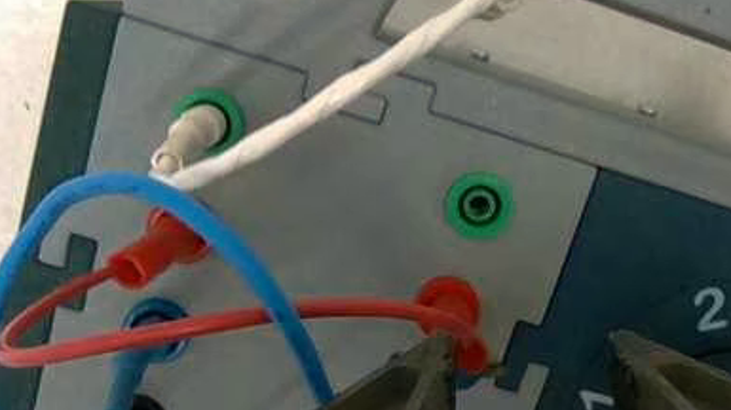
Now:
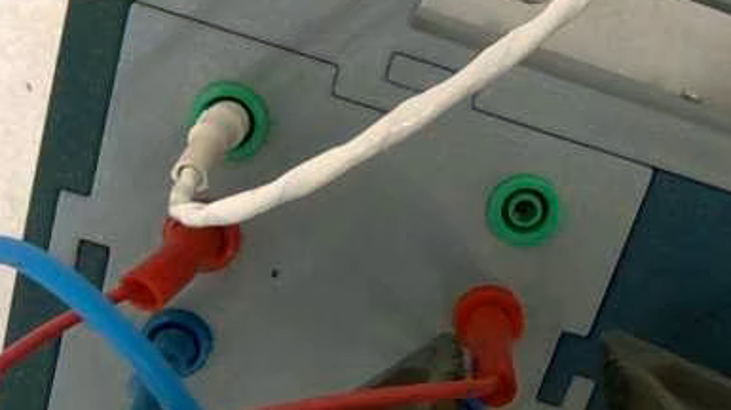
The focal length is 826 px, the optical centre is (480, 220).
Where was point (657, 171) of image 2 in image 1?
[601, 170]
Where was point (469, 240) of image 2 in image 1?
[429, 233]
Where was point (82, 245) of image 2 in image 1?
[72, 240]
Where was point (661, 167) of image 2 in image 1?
[604, 166]
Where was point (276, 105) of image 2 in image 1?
[250, 108]
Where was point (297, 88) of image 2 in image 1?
[269, 93]
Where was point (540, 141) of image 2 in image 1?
[492, 142]
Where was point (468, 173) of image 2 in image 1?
[426, 172]
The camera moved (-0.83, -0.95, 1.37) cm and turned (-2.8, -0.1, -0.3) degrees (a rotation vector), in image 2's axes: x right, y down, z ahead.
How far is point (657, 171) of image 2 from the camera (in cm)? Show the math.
Same point in image 1: (601, 170)
Lens distortion: small
Corrected for the turn = (601, 170) rotated by (2.8, 0.1, 0.3) degrees = (603, 130)
Parallax in x = 603 - 657 = -54 px
Pixels from centre = 603 - 480 = 123 px
Depth = (focal length × move right - pixels from centre × move ahead) / parallax = (826 × (-0.83) - 123 × 1.37) / (-54) = (-685.58 - 168.51) / (-54) = -854.09 / (-54) = 15.8 cm
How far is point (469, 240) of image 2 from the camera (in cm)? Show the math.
Same point in image 1: (429, 233)
Lens distortion: small
Corrected for the turn = (429, 233) rotated by (2.8, 0.1, 0.3) degrees = (430, 192)
Parallax in y = 192 - 240 = -48 px
Pixels from centre = 192 - 220 = -28 px
Depth = (focal length × move down - pixels from centre × move ahead) / parallax = (826 × (-0.95) - (-28) × 1.37) / (-48) = (-784.7 - (-38.36)) / (-48) = -746.34 / (-48) = 15.5 cm
